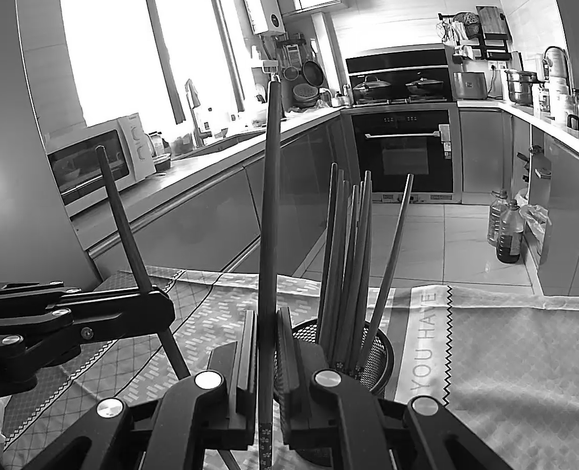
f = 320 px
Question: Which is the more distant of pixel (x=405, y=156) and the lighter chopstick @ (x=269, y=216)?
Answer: pixel (x=405, y=156)

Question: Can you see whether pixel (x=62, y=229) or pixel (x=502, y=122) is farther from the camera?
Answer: pixel (x=502, y=122)

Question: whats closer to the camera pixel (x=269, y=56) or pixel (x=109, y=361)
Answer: pixel (x=109, y=361)

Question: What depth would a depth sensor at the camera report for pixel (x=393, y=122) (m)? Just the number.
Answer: 2.18

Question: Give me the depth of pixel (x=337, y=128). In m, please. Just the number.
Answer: 2.31

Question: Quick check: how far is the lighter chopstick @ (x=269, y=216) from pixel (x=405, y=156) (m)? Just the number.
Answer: 2.41

